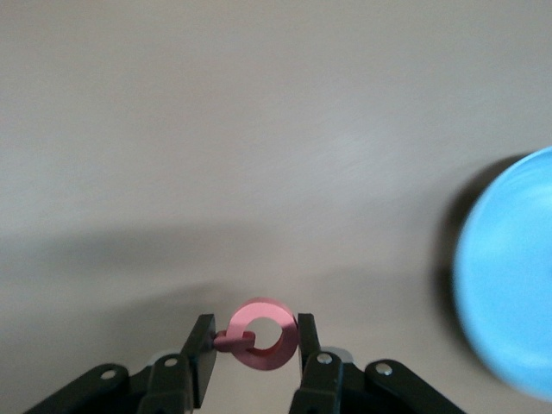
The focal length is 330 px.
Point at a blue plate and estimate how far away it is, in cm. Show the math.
Pixel: (503, 260)
Edge pixels: (502, 173), (502, 379)
Apparent size = 379 - 173 = 206 px
Physical size ≈ 15.6 cm
Distance from the camera = focal length · physical size / apparent size = 330 · 15.6 / 206 = 25.0 cm
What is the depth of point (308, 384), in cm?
9.9
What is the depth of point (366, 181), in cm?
26.4
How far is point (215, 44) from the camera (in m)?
0.25
